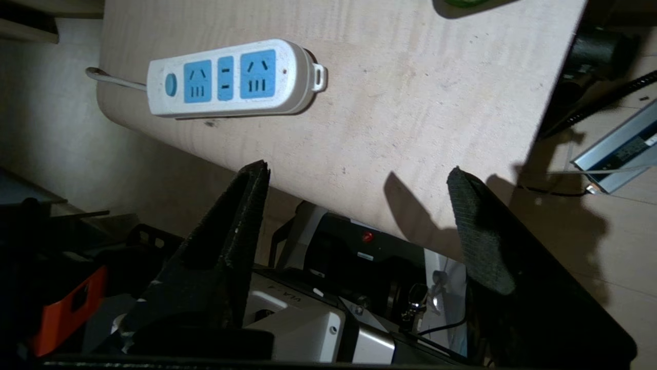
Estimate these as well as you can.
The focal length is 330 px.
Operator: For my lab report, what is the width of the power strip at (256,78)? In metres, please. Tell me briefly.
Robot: Something like 0.053 meters.
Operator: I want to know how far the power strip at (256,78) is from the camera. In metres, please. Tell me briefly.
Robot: Roughly 0.249 meters.
